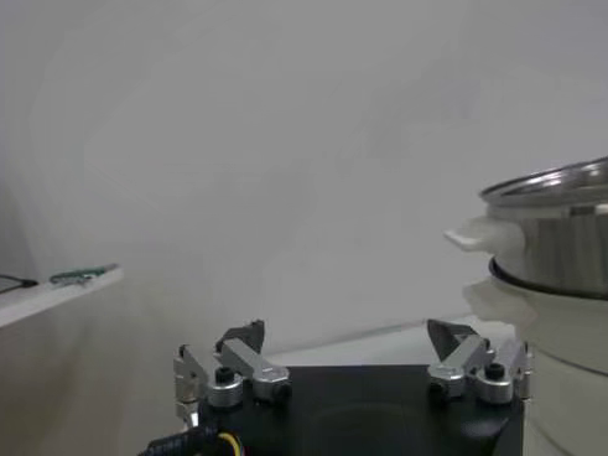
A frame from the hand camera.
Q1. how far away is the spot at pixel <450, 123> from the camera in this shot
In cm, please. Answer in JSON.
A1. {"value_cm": 63.8}

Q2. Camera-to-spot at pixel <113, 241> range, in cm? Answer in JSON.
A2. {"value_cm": 73.6}

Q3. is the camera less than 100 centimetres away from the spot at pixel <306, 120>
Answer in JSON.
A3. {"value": true}

